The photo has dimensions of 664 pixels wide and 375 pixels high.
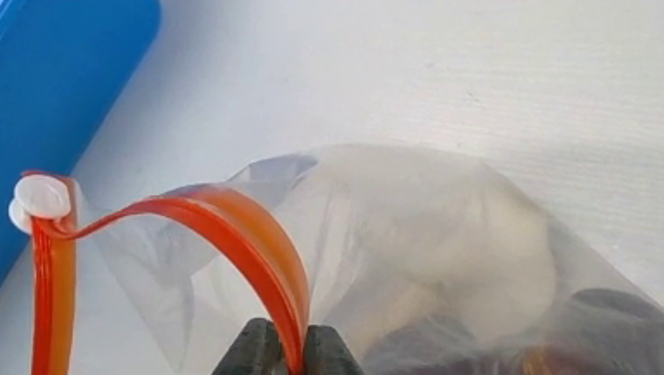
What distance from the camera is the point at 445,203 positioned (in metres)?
0.37

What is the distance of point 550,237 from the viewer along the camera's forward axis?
35.0cm

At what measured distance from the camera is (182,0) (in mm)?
492

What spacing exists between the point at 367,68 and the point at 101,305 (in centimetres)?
21.3

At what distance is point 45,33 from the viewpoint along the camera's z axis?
40.5cm

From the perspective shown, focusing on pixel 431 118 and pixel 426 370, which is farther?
pixel 431 118

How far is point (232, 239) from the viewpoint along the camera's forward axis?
14.1cm

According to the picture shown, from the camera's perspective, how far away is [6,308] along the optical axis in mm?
477

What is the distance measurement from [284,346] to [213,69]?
360 millimetres

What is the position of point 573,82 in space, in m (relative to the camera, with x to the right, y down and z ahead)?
(0.117, -0.051, 0.372)

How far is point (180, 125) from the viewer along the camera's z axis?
0.46 meters

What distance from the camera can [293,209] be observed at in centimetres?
40.7

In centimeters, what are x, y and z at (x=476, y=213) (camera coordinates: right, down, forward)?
(6.9, 1.3, 36.4)

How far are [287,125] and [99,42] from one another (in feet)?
0.41

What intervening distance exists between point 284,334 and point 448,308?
24.1cm

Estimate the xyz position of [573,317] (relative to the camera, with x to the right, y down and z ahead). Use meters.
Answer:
(0.106, 0.058, 0.330)

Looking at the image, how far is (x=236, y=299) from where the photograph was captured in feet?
1.35

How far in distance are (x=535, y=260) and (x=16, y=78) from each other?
0.29 m

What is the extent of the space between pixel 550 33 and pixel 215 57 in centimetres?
20.0
